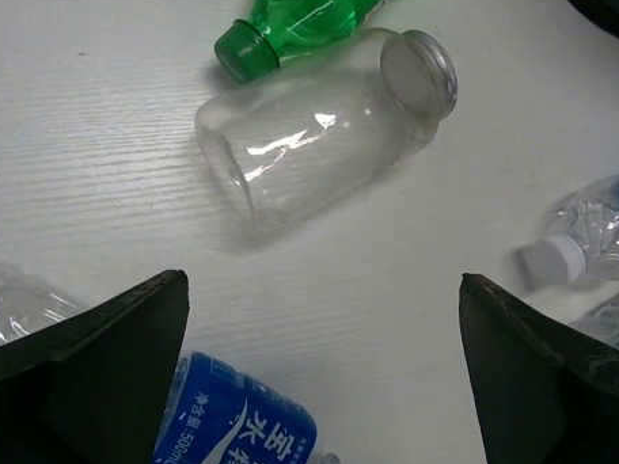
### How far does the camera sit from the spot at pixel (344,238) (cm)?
31.4 centimetres

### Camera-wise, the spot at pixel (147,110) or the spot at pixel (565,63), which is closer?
the spot at pixel (147,110)

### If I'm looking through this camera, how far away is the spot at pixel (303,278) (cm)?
30.6 centimetres

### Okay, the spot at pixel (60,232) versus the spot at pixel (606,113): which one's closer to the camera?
the spot at pixel (60,232)

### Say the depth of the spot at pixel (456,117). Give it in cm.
34.0 centimetres

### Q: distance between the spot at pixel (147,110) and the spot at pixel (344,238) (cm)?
12.9 centimetres

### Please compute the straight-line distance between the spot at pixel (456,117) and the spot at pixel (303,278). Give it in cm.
14.6 centimetres

